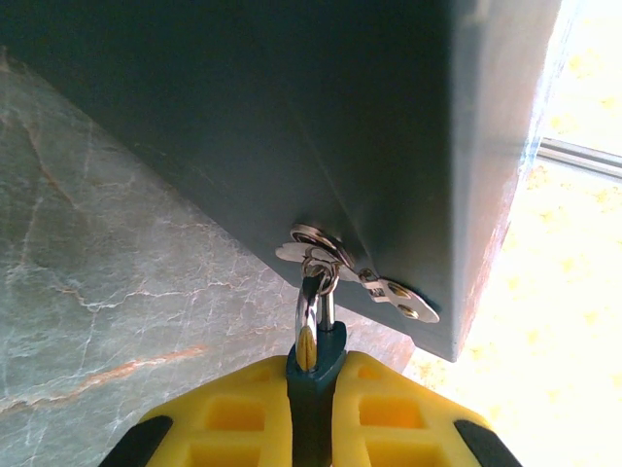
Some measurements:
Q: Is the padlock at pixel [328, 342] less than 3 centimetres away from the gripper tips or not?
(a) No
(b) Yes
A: b
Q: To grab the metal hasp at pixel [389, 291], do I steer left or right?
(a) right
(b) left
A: a
